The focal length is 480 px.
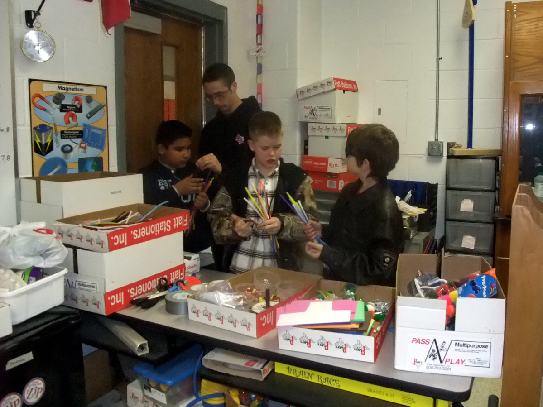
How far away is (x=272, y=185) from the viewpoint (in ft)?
7.13

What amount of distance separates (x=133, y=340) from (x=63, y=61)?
4.23ft

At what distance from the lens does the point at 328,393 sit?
136 cm

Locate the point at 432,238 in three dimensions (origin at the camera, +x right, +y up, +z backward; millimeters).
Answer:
(1086, -239, -3222)

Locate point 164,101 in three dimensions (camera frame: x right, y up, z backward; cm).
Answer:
(-66, 63, -294)

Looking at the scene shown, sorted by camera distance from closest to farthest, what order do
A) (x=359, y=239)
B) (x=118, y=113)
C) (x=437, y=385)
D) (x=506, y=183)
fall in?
1. (x=437, y=385)
2. (x=359, y=239)
3. (x=118, y=113)
4. (x=506, y=183)

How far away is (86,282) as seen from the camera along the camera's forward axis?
1.64m

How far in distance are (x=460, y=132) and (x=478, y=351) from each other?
2.45 m

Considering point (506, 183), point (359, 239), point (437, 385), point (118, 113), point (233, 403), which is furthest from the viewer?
point (506, 183)

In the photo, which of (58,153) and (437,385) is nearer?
(437,385)

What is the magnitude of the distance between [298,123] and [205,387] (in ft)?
7.55

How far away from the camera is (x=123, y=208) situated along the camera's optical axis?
2000mm

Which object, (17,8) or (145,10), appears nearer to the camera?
(17,8)

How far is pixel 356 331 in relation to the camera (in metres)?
1.33

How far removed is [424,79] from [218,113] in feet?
5.24

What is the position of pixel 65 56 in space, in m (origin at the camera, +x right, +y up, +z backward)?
(-0.91, 0.65, -2.12)

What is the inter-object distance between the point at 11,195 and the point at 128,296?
0.70 m

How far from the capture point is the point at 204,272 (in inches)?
83.8

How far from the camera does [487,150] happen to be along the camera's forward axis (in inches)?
120

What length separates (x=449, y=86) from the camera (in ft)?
11.0

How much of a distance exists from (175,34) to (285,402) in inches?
94.4

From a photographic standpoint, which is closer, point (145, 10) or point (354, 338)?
point (354, 338)

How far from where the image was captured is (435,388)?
1.18 m
